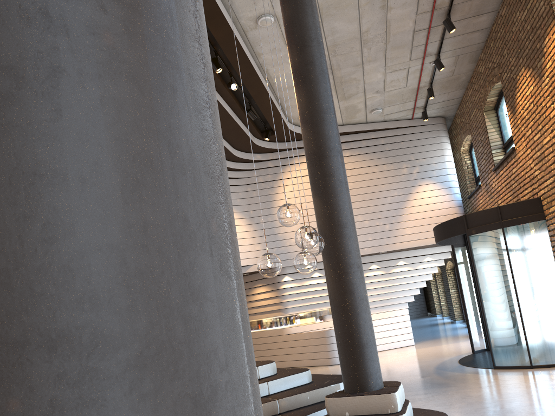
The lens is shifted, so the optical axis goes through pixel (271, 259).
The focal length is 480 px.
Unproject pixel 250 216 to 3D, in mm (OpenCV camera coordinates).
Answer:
(-580, -1150, 12693)

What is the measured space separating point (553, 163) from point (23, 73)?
8358mm

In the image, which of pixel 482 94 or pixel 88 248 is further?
pixel 482 94

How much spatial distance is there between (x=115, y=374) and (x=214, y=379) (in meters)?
0.07

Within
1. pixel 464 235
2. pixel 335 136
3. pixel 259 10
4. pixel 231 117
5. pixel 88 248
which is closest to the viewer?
pixel 88 248

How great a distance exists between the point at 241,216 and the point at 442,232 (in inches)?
210

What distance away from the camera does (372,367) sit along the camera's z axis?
4446 mm

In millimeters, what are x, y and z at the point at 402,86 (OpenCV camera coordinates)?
(2958, -3914, 10789)

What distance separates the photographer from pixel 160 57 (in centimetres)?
31

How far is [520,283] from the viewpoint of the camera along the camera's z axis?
801cm

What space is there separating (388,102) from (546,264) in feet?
18.4

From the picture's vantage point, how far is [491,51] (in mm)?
9094

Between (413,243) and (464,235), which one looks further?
(413,243)

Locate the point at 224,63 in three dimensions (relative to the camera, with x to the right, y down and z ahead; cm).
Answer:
(-85, -351, 855)

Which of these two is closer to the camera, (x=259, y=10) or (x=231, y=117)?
(x=259, y=10)

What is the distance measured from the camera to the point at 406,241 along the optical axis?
12624mm

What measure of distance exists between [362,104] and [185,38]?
1189cm

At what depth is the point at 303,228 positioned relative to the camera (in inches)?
128

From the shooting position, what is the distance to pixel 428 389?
7.55 meters

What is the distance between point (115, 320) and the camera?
0.25 metres

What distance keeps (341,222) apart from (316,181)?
1.59 ft

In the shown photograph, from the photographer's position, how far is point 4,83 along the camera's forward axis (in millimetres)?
242

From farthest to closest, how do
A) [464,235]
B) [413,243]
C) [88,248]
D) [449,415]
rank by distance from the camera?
[413,243] → [464,235] → [449,415] → [88,248]
